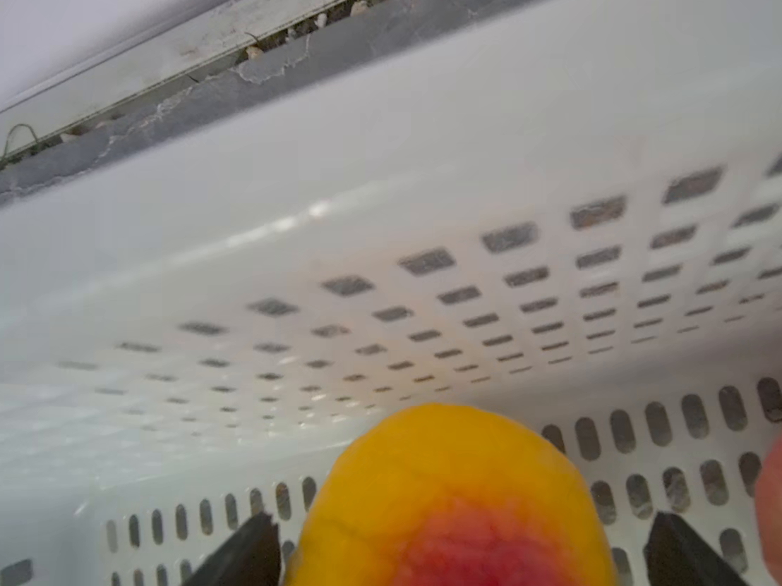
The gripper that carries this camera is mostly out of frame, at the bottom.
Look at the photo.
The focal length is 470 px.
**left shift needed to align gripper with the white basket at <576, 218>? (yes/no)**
no

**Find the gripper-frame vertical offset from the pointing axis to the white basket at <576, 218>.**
In the tool frame, the up-or-down offset from the tool line to the white basket at <576, 218> is 70 mm up.

